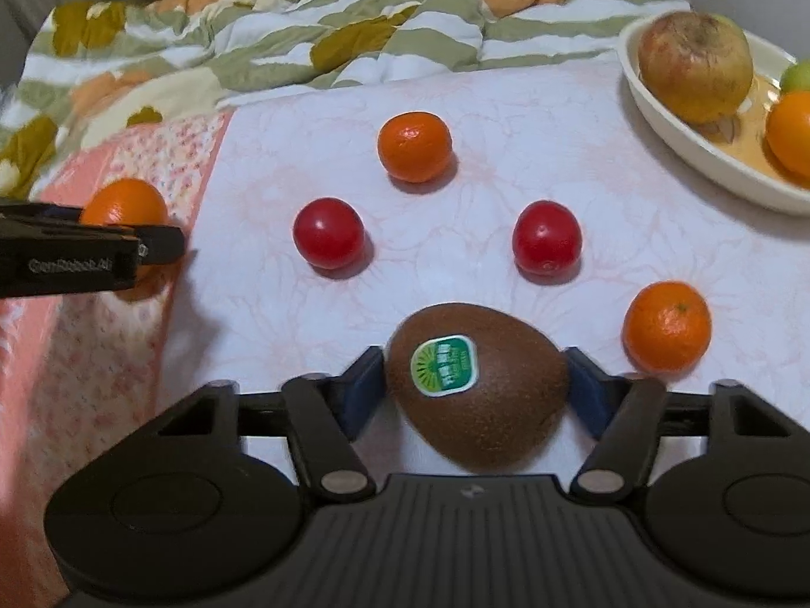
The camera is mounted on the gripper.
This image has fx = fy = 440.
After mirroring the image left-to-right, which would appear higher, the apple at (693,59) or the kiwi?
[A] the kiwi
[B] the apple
[B] the apple
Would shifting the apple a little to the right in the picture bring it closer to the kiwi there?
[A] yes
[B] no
[B] no
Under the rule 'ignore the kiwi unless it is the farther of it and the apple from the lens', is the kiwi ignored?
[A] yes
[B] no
[A] yes
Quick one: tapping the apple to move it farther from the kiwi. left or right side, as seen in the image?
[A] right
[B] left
[B] left
